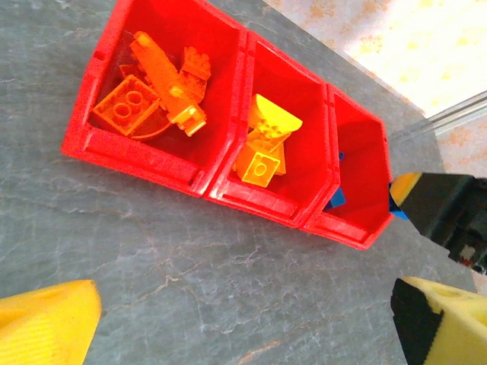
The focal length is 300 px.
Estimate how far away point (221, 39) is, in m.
0.315
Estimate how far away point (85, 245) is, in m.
0.235
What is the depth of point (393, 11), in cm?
54.3
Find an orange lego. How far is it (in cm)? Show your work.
Location: (131, 106)
Endpoints: (112, 92), (143, 123)
Size in pixels = √((143 - 112)² + (123 - 92)²) = 44 px
True size ≈ 3.4 cm
Distance from the camera = focal length · true size / size in pixels = 300 · 3.4 / 44 = 23.2 cm
